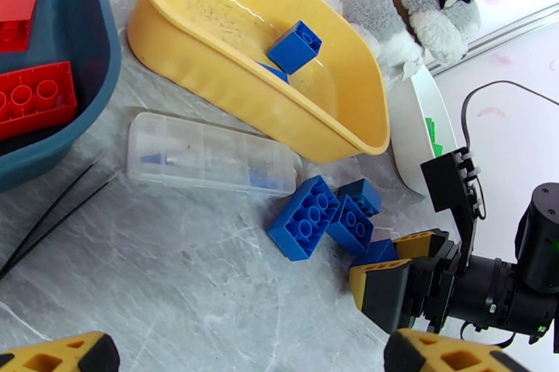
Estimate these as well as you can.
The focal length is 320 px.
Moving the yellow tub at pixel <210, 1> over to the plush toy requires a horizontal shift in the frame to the right.
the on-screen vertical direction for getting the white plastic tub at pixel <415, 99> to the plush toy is up
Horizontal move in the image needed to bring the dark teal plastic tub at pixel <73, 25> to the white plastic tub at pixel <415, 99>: right.
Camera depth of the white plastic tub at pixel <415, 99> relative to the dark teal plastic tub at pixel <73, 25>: farther.
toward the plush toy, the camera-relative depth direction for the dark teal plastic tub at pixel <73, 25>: farther
